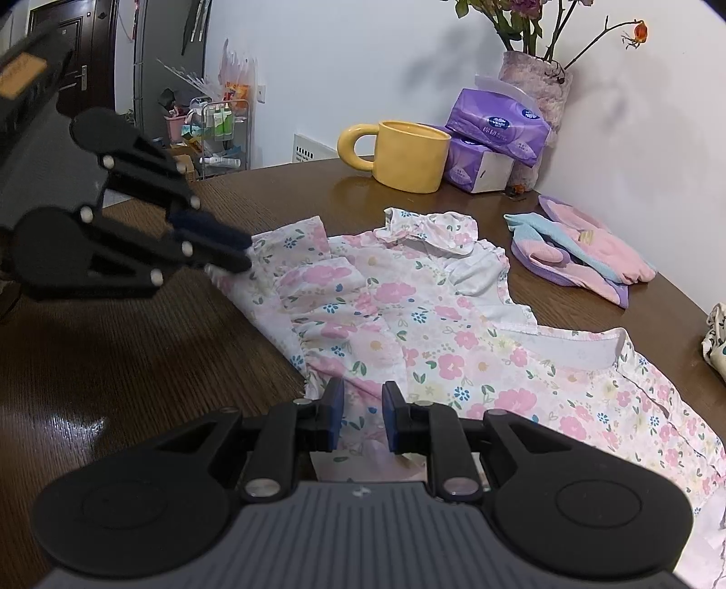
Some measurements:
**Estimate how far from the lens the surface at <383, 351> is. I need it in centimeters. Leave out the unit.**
18.2

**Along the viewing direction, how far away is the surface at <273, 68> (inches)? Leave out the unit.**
45.6

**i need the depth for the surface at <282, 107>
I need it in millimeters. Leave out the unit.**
1195

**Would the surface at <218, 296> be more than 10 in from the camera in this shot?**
No.

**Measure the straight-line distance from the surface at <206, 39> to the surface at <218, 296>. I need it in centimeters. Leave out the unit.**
274.0

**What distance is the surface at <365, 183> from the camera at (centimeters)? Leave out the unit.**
41.0

